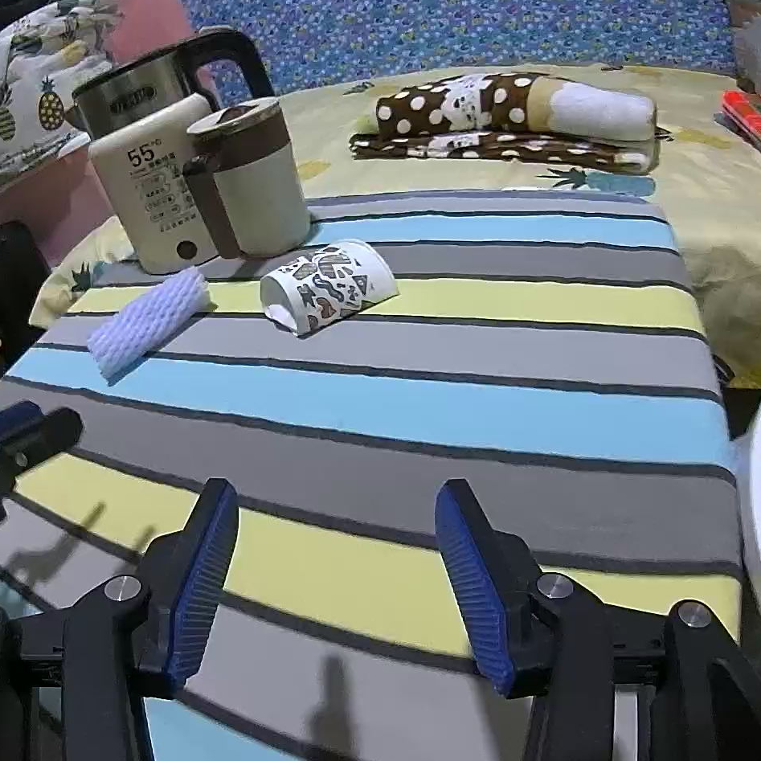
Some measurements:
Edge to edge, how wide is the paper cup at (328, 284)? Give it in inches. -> around 2.1 inches
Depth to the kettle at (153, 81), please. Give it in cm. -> around 38.7 centimeters
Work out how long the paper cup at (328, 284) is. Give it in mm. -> around 96 millimeters
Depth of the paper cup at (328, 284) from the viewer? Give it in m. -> around 0.339 meters
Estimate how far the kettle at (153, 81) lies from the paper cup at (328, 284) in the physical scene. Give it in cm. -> around 27.3 centimeters
